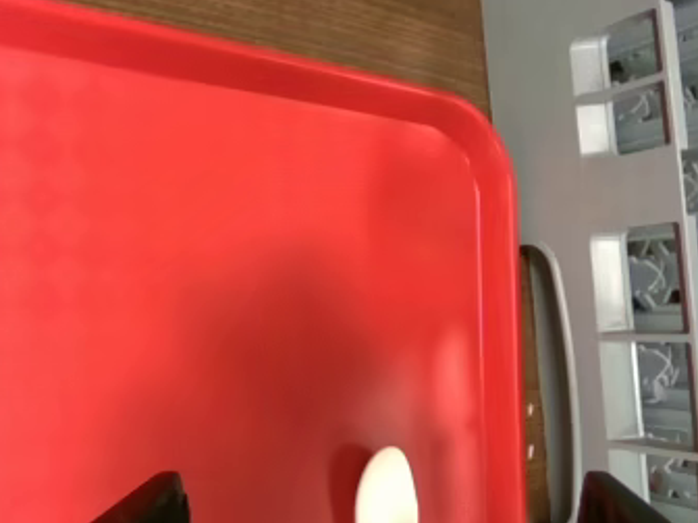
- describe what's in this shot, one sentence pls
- A red tray with a white rounded object at the bottom edge of view sits on a brown wooden surface, next to a grey container with rectangular openings, and dark gripper tips show at the bottom.
- Along the viewing direction, how far away is the spot at pixel column 206, row 449?
- 26.3 cm
- how far the spot seen at column 389, row 513 from the spot at pixel column 206, row 449
- 8.7 cm
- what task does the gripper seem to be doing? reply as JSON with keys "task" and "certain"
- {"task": "picking up or placing a white rounded object on a red tray", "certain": false}
- I'd like the distance from the camera to the spot at pixel column 119, row 233.
- 25.3 cm
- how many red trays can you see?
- There is one red tray.
- The spot at pixel column 534, row 252 or the spot seen at column 389, row 513: which one is farther away from the camera?
- the spot at pixel column 534, row 252
